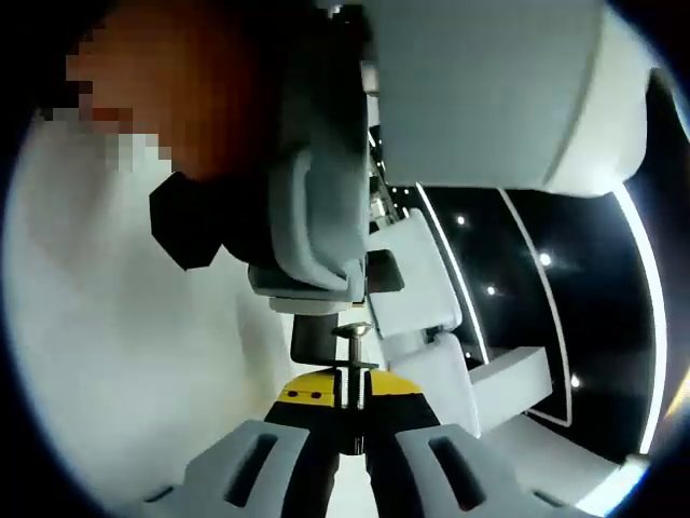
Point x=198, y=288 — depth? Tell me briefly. Around 0.09 m.
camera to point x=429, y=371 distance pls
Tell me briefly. The depth is 0.64 m.
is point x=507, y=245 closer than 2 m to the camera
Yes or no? No.
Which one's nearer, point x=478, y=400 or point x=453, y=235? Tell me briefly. The nearer one is point x=478, y=400.
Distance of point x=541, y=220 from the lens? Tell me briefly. Roughly 2.11 m.
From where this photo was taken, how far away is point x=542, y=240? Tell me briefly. It's about 2.17 m away.
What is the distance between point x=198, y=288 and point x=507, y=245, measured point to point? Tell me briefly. About 3.79 m, straight-line.
